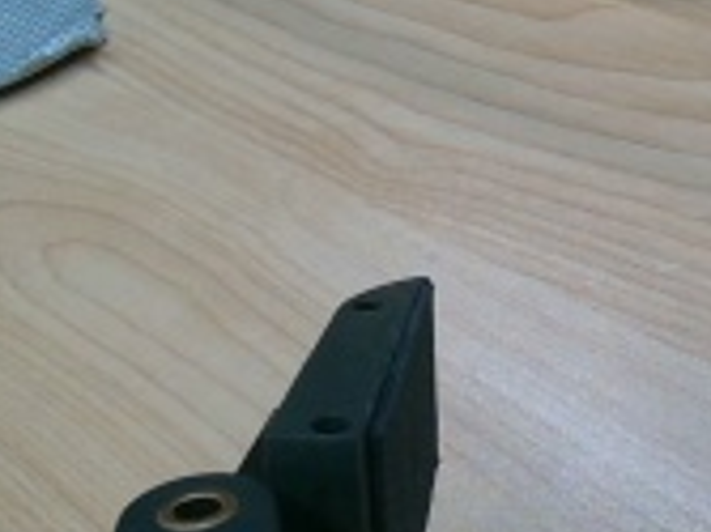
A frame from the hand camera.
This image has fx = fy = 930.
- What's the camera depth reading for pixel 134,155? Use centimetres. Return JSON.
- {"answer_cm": 22.4}
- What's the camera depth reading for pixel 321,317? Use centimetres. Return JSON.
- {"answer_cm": 17.7}
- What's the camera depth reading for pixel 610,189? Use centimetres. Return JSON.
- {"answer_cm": 18.3}
